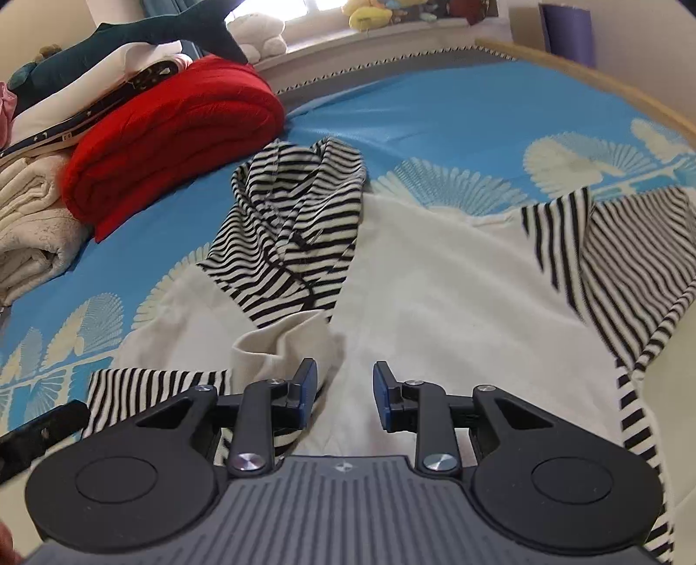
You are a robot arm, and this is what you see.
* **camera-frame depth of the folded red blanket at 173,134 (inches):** 22.5
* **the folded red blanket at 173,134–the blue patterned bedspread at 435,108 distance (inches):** 22.0
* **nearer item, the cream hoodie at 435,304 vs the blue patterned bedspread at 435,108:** cream hoodie
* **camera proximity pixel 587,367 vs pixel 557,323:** pixel 587,367
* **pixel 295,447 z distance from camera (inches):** 9.2
